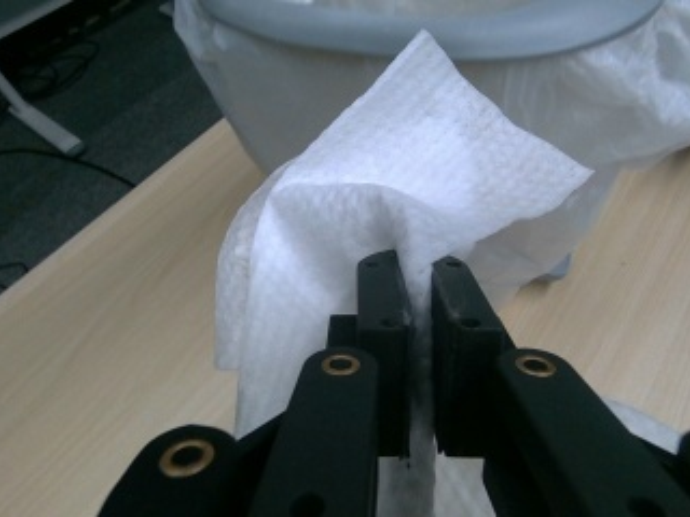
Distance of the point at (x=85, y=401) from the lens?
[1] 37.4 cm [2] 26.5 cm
1

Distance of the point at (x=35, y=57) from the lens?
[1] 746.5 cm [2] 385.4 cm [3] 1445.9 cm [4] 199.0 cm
4

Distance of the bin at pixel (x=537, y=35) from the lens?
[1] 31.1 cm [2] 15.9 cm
2

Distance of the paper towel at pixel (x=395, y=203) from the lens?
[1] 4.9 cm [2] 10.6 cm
2

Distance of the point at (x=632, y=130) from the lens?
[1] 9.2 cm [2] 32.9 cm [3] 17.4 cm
3

